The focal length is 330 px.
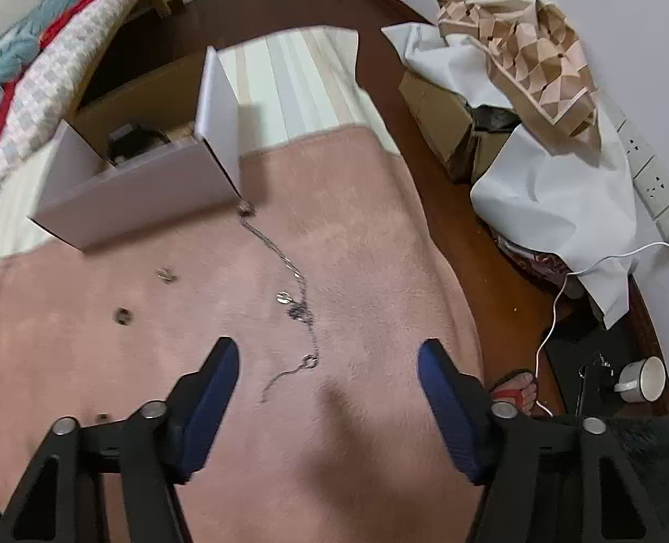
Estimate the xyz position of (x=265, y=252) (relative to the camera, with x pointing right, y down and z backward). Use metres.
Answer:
(-0.047, -0.013, -0.224)

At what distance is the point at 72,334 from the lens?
0.720 ft

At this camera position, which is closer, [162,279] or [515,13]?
[162,279]

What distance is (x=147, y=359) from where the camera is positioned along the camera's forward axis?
8.06 inches

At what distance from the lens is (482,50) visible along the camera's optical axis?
578 mm

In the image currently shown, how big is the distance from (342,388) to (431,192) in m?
0.646

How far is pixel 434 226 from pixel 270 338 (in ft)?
1.908

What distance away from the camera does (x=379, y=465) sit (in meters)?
0.166

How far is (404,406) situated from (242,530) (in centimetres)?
13.2

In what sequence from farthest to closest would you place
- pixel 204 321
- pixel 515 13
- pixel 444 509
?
pixel 515 13 → pixel 204 321 → pixel 444 509

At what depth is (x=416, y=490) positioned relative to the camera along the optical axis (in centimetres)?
15.7

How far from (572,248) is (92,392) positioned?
0.642 metres

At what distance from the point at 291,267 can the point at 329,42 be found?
0.300 metres

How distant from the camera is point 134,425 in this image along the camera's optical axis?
0.214ft

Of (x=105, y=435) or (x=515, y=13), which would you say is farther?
(x=515, y=13)

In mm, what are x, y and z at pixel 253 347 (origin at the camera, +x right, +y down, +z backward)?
(-51, 48, -200)

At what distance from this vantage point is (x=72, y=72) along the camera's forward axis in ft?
1.633

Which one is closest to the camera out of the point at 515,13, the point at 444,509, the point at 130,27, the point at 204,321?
the point at 444,509

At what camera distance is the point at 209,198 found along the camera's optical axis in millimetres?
235

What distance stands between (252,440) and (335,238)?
14.1 centimetres

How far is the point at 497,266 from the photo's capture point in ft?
2.123

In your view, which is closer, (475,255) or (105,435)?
(105,435)

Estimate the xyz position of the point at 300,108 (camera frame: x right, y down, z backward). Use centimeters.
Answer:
(-3.1, -14.8, -27.3)
